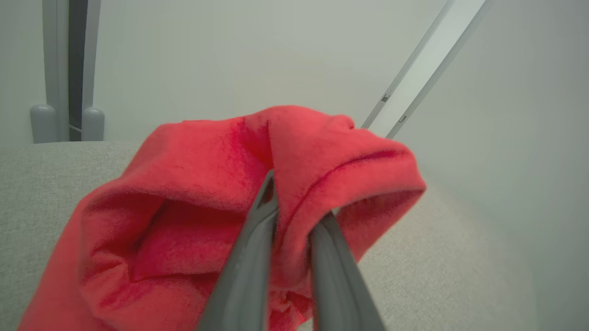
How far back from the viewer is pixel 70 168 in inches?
8.61

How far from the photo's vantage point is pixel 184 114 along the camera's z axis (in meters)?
0.581

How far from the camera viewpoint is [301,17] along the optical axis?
1.907 ft

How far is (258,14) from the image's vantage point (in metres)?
0.519

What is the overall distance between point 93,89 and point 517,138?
106.8cm

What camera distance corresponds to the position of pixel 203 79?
0.551 metres

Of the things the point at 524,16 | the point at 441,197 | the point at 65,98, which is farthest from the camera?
the point at 524,16

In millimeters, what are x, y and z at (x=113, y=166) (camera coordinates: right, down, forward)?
(-195, 2, 240)

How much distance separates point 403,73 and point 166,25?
912 millimetres

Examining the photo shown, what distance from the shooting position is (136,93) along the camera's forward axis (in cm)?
48.7

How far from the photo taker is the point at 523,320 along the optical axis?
309mm

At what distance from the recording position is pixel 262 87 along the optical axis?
0.658 metres

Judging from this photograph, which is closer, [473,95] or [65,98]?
[65,98]

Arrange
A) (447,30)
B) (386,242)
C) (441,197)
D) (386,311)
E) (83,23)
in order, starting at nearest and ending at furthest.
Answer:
1. (386,311)
2. (386,242)
3. (83,23)
4. (441,197)
5. (447,30)

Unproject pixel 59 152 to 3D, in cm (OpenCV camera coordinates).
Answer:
(-25.8, -1.3, 23.8)

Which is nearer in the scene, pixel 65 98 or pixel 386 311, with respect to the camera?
pixel 386 311

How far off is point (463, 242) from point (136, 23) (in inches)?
29.08

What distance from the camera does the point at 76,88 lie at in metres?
0.419

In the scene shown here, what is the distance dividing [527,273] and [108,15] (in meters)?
0.951

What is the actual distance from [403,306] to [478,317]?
13.4 centimetres

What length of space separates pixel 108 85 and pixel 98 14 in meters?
0.132

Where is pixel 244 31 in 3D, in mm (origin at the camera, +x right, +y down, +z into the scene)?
(-114, -316, 527)
